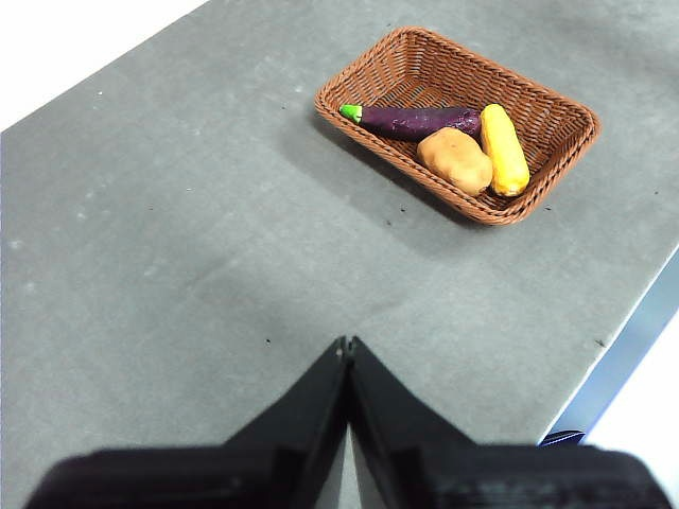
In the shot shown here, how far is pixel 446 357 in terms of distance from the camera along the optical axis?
47.6 centimetres

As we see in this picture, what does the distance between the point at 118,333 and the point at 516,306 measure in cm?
42.0

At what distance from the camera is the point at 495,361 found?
470mm

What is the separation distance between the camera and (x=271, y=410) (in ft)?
0.295

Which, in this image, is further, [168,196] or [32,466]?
[168,196]

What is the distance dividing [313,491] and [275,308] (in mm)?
442

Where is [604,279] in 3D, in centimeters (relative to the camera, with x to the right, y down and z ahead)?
(26.8, 2.5, 50.5)

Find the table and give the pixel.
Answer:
(159, 266)

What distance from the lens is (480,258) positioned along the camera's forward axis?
527 millimetres

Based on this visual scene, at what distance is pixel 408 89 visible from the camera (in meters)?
0.668

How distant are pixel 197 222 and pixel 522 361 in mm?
396

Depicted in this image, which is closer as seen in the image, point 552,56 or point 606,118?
point 606,118

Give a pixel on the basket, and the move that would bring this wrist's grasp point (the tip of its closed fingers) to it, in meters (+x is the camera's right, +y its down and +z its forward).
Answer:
[552, 116], offset (0.240, -0.191, 0.435)

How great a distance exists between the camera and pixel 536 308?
49.5 cm

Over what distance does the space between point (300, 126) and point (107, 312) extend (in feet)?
1.090

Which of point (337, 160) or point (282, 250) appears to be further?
point (337, 160)

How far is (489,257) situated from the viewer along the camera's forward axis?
527 mm

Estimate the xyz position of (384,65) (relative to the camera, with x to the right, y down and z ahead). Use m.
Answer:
(0.049, -0.252, 0.640)

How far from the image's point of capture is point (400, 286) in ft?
1.694
